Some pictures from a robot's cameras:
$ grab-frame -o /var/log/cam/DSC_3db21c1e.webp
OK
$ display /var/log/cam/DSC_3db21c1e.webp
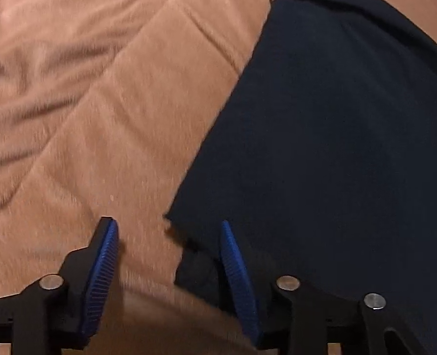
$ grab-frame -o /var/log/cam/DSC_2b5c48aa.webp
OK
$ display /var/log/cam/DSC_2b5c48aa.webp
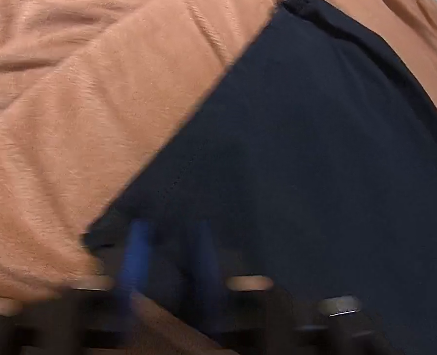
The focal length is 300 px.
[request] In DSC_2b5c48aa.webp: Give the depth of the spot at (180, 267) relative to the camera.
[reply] About 0.11 m.
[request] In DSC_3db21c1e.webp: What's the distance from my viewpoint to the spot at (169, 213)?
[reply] About 0.13 m.
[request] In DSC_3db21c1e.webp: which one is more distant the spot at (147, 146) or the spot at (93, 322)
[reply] The spot at (147, 146).
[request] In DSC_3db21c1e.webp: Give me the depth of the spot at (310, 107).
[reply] About 0.17 m.
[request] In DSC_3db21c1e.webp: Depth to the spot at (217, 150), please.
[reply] About 0.15 m.
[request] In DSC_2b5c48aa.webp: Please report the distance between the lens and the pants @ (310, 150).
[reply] About 0.15 m.
